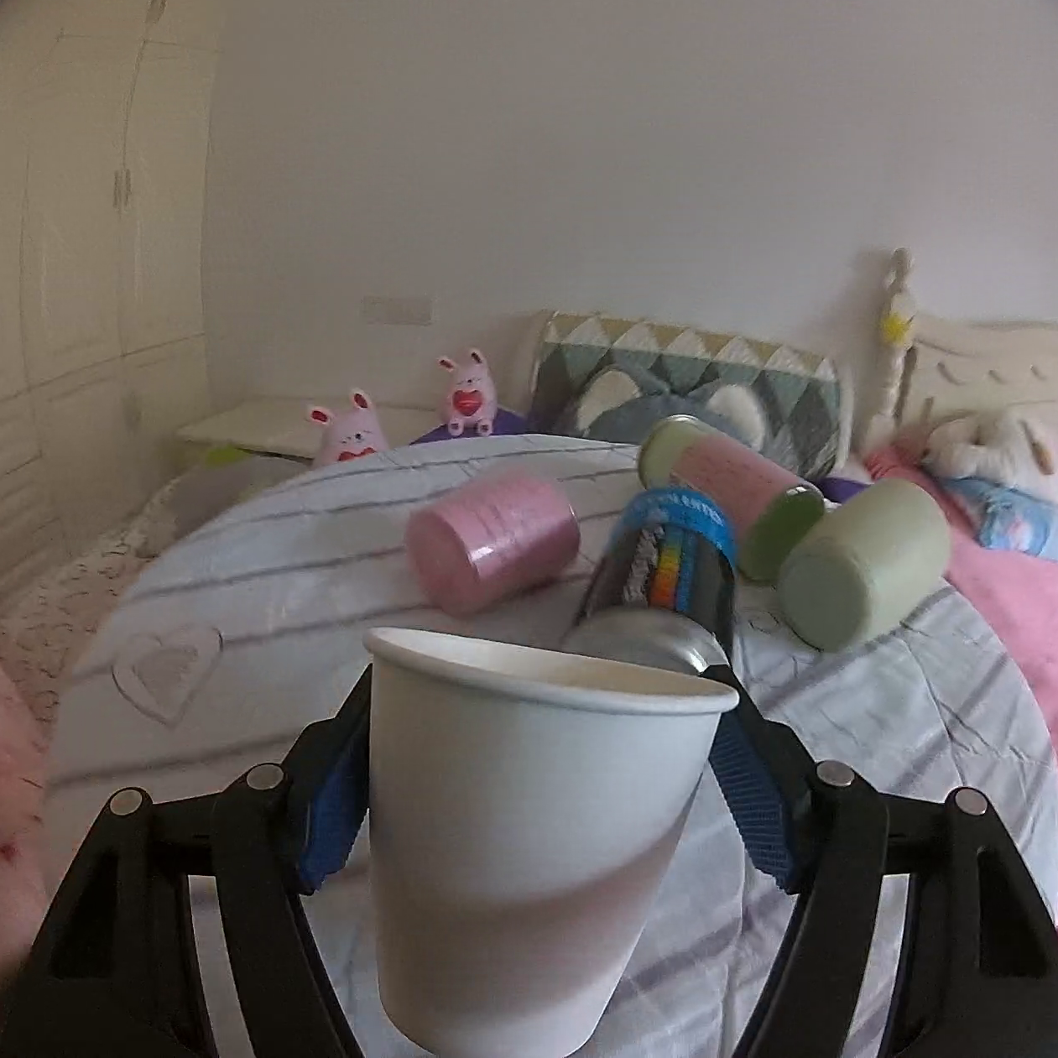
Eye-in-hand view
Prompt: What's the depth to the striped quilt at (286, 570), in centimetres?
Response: Close to 26.9 centimetres.

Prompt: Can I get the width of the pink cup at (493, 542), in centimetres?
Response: The pink cup at (493, 542): about 8.6 centimetres.

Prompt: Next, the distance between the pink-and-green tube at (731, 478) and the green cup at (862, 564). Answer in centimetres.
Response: Approximately 10.1 centimetres.

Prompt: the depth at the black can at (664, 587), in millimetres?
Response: The black can at (664, 587) sits about 176 millimetres away.

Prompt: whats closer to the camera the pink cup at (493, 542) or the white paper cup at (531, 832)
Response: Pretty sure it's the white paper cup.

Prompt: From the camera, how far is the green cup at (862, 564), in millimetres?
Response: It's roughly 211 millimetres from the lens.

